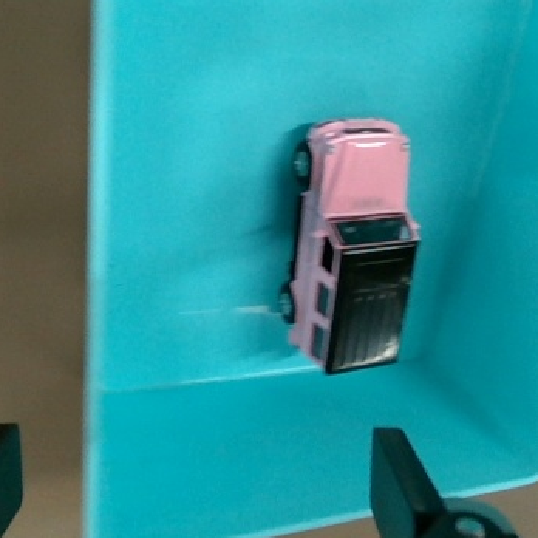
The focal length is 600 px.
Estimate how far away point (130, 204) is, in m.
0.285
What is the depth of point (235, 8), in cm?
26.3
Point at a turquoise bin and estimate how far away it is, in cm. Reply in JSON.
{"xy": [524, 5], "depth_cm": 30.2}
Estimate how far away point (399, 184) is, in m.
0.290
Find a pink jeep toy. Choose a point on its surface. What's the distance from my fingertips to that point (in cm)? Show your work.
Where the fingertips would meet: at (202, 441), depth ≈ 16.4 cm
Pink jeep toy: at (342, 302), depth ≈ 28.1 cm
Forward = object depth − fingertip depth = 28.1 − 16.4 = 11.7 cm
Right of the fingertips ≈ 5.8 cm
Down from the fingertips ≈ -2.3 cm
Total distance = √(forward² + right² + down²) = √(11.7² + 5.8² + (-2.3)²) = 13.3 cm
